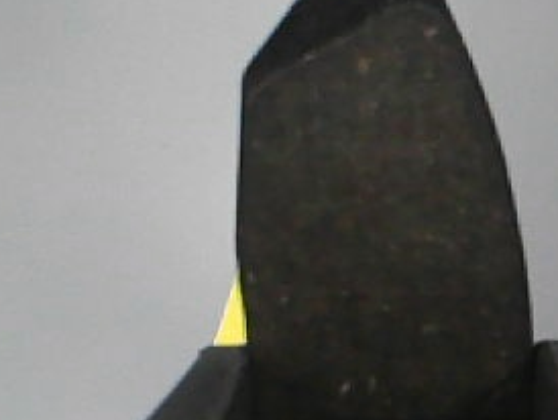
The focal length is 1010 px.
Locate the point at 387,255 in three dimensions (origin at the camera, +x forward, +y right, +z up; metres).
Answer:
(0.128, 0.014, -0.006)

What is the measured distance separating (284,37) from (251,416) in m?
0.053

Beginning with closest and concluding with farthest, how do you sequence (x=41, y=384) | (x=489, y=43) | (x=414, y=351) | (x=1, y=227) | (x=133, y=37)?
(x=414, y=351)
(x=41, y=384)
(x=1, y=227)
(x=489, y=43)
(x=133, y=37)

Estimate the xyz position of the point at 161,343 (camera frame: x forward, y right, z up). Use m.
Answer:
(1.404, -0.157, -0.182)

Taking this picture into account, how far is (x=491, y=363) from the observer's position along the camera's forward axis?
125 millimetres

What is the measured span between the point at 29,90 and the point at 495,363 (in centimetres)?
181.1

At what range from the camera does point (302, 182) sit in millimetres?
133

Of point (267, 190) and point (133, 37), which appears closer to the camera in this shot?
point (267, 190)

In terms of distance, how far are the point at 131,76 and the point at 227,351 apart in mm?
1750

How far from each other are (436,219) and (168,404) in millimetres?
41

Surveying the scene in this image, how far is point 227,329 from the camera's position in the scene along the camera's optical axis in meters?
1.381

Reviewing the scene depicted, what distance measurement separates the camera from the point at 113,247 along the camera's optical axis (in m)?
1.549

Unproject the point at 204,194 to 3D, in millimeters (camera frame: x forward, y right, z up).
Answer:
(1596, -115, 25)

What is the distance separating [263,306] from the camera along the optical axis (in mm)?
128

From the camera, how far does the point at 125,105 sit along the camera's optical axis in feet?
5.855

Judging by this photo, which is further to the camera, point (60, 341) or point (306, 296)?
point (60, 341)

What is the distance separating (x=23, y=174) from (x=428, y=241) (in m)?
1.632

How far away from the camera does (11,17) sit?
203.8 cm

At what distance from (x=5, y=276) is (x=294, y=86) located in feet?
4.826

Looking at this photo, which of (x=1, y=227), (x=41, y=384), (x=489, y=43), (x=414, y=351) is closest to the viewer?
(x=414, y=351)

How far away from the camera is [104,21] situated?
6.500ft

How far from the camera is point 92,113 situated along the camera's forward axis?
70.31 inches

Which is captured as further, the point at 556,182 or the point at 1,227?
the point at 1,227
